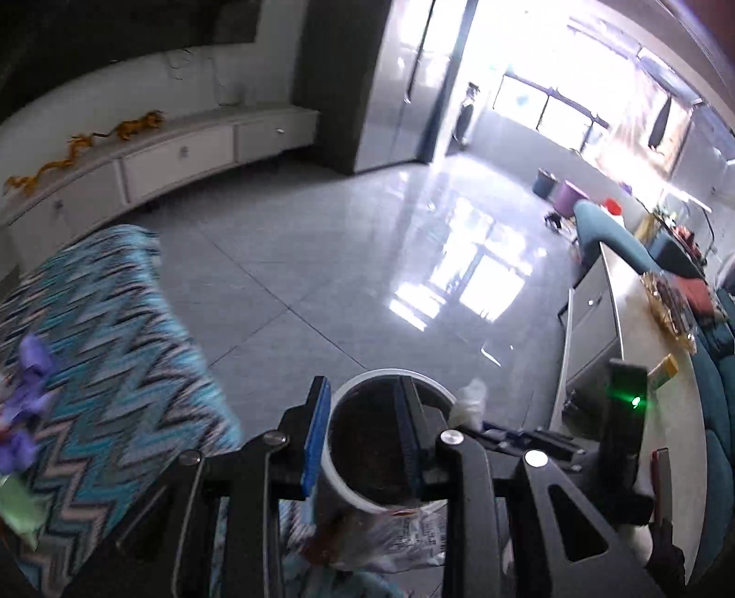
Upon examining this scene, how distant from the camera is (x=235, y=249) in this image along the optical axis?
3.243 feet

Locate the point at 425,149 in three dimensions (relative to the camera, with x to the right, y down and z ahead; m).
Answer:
(0.494, -1.261, 2.144)

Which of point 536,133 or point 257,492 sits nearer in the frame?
point 257,492

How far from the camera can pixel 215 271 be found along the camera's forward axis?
2.920 ft

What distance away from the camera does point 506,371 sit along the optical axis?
0.86 meters

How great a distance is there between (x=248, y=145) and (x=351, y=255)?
0.86 meters

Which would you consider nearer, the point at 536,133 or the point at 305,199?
the point at 305,199

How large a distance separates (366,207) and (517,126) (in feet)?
9.13

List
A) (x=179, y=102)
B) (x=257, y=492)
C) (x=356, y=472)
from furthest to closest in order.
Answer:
(x=179, y=102) > (x=356, y=472) > (x=257, y=492)

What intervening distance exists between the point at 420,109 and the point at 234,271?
1.74 meters

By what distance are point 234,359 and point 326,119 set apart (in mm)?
1500

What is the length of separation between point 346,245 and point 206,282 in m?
0.56

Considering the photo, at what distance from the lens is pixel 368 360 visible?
78.1cm

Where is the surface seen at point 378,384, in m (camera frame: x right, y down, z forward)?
(0.018, 0.141, 0.458)

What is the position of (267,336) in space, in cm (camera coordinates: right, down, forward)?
(-27.9, 10.3, 76.2)

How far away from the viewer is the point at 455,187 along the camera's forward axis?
6.523ft

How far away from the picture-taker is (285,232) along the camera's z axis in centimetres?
112.1

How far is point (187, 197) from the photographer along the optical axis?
1.19 metres

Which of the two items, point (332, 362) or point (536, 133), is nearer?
point (332, 362)

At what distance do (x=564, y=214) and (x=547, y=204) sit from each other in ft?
0.89

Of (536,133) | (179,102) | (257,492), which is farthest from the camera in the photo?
(536,133)

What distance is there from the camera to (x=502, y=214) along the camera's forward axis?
185.0 centimetres

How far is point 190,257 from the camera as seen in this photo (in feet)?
2.99
